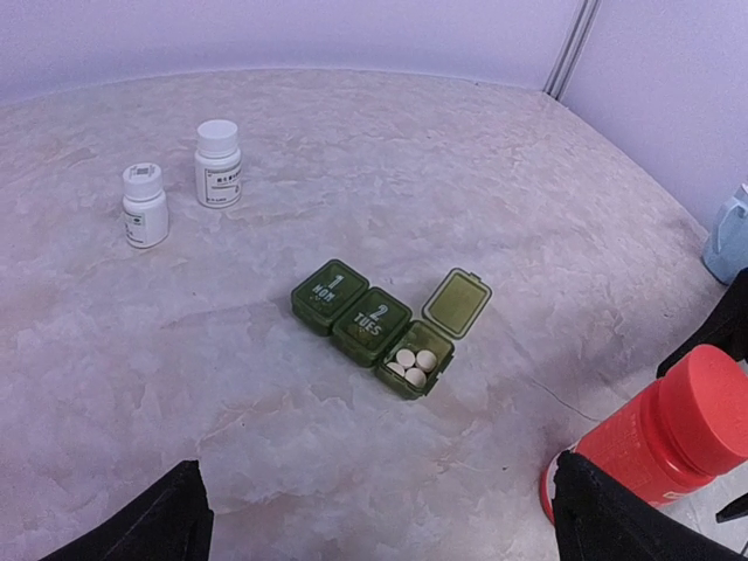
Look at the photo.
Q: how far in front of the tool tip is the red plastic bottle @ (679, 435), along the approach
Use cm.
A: roughly 1.4 cm
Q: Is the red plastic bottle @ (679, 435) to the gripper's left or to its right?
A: right
